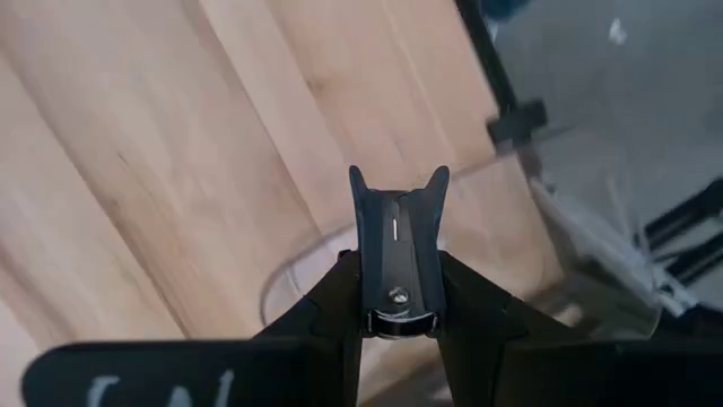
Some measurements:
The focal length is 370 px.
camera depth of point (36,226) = 27.1 cm.
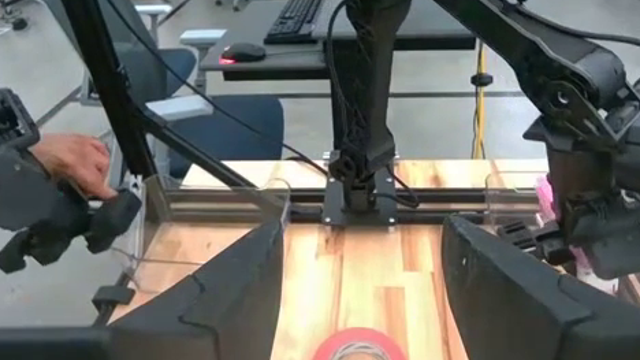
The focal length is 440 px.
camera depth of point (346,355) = 57.2 cm.
